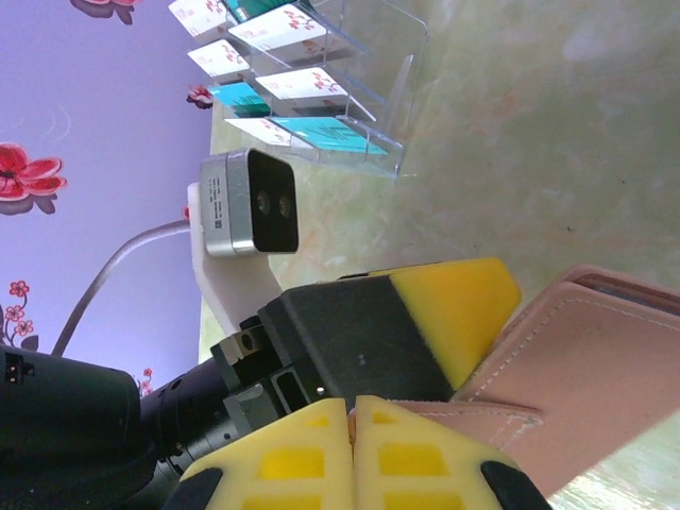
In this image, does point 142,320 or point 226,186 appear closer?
point 226,186

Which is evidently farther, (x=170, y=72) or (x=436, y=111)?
(x=170, y=72)

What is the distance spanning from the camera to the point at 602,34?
0.625ft

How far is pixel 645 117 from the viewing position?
17.7cm

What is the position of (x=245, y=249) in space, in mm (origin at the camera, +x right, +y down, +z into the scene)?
(-38, -3, 163)

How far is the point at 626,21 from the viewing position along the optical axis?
0.183 metres

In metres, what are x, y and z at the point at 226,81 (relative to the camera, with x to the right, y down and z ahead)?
(-0.104, -0.156, 0.369)

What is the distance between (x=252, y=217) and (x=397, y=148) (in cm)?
16.0

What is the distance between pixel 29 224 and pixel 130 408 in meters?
0.477

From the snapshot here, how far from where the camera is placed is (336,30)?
233mm

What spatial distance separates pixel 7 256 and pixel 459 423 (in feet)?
1.949

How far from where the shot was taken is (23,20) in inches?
19.39

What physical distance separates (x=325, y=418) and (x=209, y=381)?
106 mm

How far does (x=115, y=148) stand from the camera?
1.852ft

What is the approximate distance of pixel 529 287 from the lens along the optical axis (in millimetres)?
216

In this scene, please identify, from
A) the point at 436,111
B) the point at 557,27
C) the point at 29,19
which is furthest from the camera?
the point at 29,19

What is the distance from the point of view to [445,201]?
0.851ft
